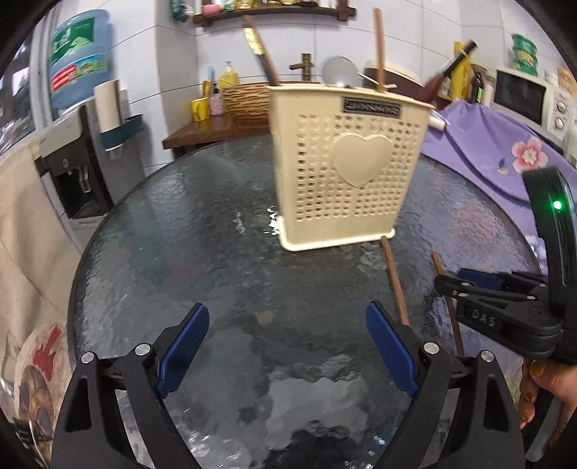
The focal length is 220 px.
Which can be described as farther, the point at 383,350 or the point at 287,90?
the point at 287,90

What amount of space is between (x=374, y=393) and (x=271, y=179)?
321 mm

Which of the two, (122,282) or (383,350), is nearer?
(383,350)

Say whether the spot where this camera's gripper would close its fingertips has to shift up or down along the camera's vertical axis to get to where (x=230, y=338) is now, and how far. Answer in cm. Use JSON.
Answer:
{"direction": "down", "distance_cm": 4.1}

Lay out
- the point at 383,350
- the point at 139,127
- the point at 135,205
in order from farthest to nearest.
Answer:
the point at 139,127, the point at 135,205, the point at 383,350

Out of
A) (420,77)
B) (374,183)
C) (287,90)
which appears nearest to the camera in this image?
(287,90)

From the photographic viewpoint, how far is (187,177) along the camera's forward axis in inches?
14.83

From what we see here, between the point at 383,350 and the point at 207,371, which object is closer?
the point at 383,350

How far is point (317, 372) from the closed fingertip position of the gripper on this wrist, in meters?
0.062

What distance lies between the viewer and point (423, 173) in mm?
390

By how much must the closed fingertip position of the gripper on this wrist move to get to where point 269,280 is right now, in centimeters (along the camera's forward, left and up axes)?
(7.1, 1.6, 0.0)

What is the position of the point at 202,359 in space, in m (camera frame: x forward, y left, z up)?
(0.144, 0.066, -0.089)

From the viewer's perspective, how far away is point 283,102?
12.7cm

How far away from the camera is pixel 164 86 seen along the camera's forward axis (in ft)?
1.902

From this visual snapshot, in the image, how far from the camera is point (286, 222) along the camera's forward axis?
208mm

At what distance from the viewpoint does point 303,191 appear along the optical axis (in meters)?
0.184

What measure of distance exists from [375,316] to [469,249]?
0.777 feet

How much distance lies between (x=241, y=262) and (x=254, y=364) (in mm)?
106

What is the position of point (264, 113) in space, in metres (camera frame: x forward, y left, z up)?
(0.651, 0.080, 0.434)

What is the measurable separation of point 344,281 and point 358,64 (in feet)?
3.745

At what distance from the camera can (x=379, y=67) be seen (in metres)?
0.155

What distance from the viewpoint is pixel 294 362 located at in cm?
14.5

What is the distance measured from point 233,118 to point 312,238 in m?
0.773

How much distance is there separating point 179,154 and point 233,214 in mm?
669

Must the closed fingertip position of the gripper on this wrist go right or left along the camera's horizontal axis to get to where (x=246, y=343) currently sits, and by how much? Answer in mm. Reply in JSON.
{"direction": "left", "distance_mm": 32}

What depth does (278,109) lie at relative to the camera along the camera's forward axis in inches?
5.19

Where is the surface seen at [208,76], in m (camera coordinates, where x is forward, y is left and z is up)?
(0.820, 0.398, 0.826)
